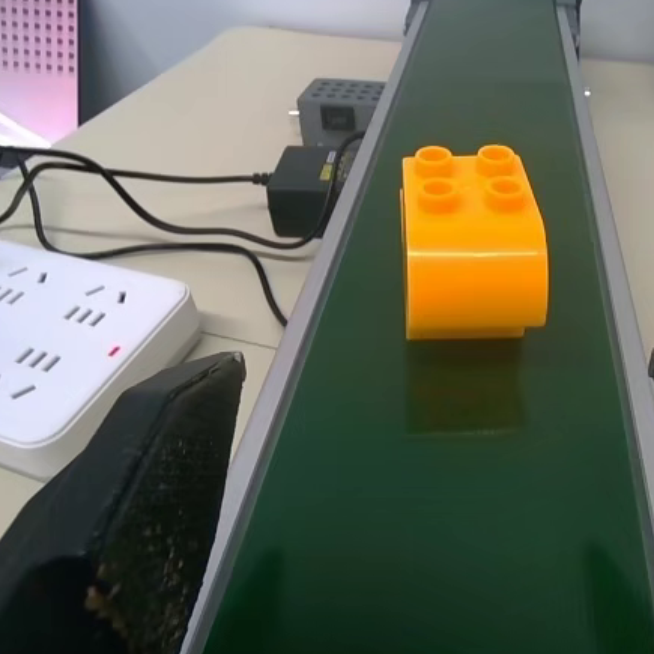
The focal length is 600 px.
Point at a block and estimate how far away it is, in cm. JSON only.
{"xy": [472, 244], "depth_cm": 13.6}
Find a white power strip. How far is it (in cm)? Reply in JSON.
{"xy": [27, 331], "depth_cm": 24.6}
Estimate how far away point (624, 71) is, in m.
0.498
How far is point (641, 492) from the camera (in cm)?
12.1
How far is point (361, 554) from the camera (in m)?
0.112
